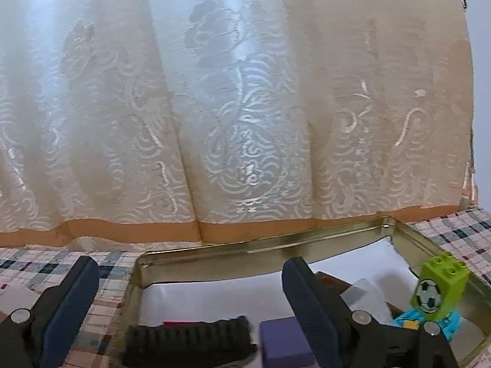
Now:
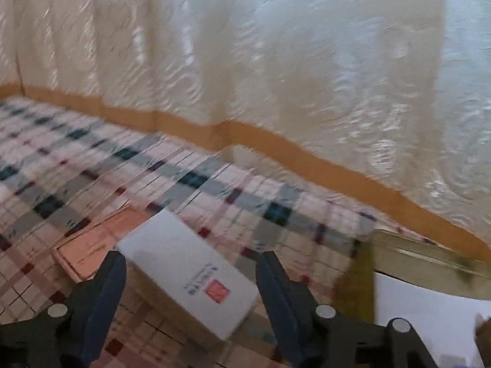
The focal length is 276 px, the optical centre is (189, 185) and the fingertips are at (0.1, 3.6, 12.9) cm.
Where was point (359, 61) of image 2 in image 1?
[116, 149]
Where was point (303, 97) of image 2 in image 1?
[99, 187]
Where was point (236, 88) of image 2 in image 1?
[62, 197]
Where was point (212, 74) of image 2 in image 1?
[41, 193]
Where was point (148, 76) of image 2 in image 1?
[7, 206]
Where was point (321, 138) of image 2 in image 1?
[121, 210]
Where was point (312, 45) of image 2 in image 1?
[90, 150]
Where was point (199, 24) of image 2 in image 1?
[23, 162]
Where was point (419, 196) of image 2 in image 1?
[213, 217]
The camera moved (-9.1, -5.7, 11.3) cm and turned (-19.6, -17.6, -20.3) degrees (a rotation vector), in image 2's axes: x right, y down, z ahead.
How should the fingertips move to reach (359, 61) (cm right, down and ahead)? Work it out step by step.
In image 1: (116, 149)
Lens distortion: too large to triangulate
Depth ≈ 17.6 cm
Right of the camera ≈ 13.8 cm
Down from the camera ≈ -10.1 cm
Offset = (right, down, depth) - fingertips = (13.8, -10.1, 17.6) - (0.1, 3.6, 12.9) = (13.7, -13.7, 4.7) cm
Between the fingers? no
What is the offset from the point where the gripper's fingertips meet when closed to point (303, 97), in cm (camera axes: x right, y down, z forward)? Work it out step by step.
In image 1: (99, 187)
Lens distortion: too large to triangulate
Depth ≈ 23.1 cm
Right of the camera ≈ 10.6 cm
Down from the camera ≈ -8.2 cm
Offset = (right, down, depth) - fingertips = (10.6, -8.2, 23.1) - (0.1, 3.6, 12.9) = (10.5, -11.8, 10.2) cm
Between the fingers? no
